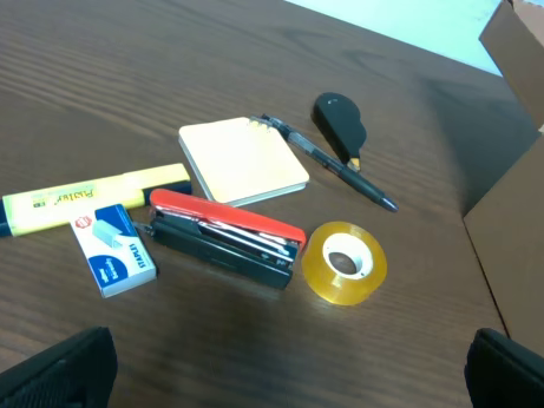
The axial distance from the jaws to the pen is 23 centimeters.
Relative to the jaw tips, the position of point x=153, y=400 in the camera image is lower.
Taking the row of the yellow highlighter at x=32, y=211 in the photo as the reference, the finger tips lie below it.
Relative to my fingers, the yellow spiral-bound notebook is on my left.
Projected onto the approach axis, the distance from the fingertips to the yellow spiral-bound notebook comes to 21 centimeters.
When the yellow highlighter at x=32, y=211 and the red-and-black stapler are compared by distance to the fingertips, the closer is the red-and-black stapler.
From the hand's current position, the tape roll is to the right.
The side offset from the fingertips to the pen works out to 6 centimeters to the right.
